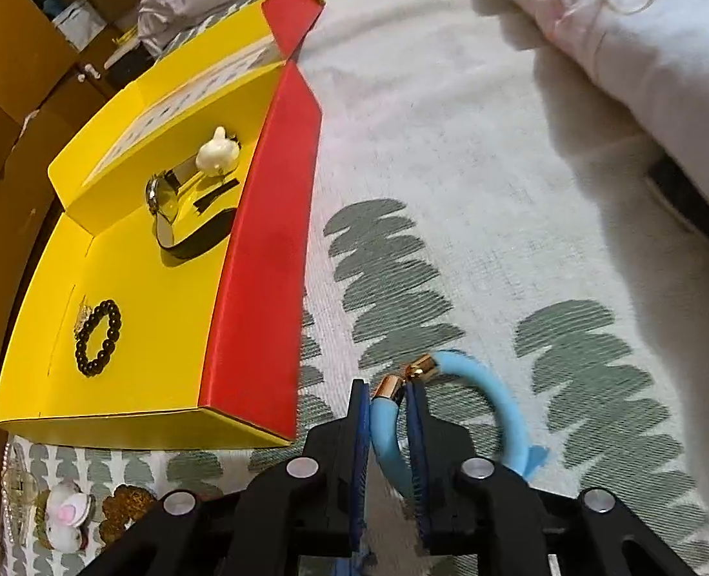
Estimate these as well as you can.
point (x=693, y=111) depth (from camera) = 109mm
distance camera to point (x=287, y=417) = 160mm
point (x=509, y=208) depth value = 189mm
